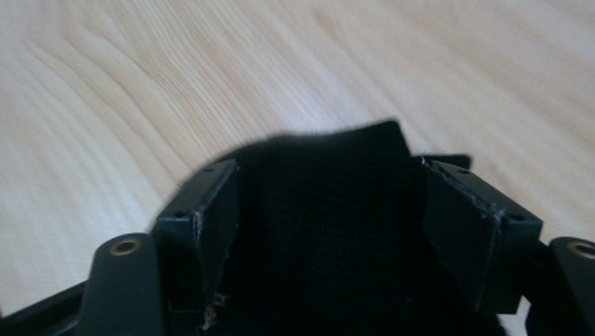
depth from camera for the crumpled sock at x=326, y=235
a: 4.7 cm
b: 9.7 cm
b
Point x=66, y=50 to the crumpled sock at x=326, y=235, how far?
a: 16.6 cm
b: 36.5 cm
a
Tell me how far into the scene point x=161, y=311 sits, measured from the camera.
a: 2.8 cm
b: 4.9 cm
b
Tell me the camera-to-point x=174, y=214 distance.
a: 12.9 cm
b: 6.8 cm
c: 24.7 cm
b
